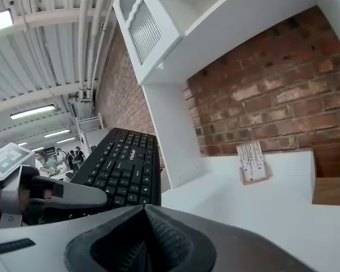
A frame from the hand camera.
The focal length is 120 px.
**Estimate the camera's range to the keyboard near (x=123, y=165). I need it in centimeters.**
Roughly 22.4 centimeters.

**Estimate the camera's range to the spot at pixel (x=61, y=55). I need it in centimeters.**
Roughly 152.1 centimeters.

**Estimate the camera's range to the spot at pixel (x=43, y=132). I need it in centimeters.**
Roughly 282.4 centimeters.

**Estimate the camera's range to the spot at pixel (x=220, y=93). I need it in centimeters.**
Roughly 60.0 centimeters.

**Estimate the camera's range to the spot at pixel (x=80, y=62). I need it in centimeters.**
Roughly 157.5 centimeters.

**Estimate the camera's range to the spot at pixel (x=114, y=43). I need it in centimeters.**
Roughly 138.3 centimeters.

